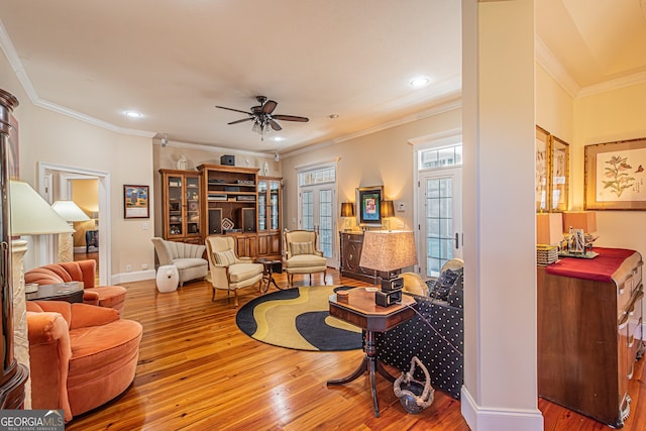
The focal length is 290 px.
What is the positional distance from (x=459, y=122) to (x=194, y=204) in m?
5.52

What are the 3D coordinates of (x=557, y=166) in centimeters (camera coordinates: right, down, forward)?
(241, -51, 296)

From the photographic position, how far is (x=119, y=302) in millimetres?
3123

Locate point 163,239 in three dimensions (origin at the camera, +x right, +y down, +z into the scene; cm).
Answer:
(-316, 48, 569)

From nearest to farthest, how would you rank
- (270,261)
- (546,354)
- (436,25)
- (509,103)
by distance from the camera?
(509,103), (546,354), (436,25), (270,261)

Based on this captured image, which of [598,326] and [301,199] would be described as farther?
[301,199]

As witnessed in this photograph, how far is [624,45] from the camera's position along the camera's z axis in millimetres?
2641

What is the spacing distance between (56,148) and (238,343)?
3893 millimetres

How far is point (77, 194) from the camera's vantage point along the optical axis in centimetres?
888

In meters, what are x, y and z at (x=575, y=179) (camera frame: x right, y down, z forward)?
(2.89, -0.41, 3.29)

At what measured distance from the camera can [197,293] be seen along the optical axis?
484cm

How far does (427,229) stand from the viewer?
4.75m

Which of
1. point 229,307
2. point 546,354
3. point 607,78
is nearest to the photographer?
point 546,354

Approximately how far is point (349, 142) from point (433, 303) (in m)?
4.54

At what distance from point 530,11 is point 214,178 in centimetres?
650

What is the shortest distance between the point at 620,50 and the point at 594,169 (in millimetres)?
1155

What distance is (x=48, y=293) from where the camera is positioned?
239 centimetres

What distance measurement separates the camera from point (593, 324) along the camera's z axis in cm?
185

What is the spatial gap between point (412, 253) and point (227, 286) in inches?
122

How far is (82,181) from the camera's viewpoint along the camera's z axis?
898 cm

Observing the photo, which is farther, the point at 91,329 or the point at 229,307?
the point at 229,307

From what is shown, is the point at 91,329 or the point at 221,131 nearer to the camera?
the point at 91,329

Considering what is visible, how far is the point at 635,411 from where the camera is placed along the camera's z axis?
1.94 metres
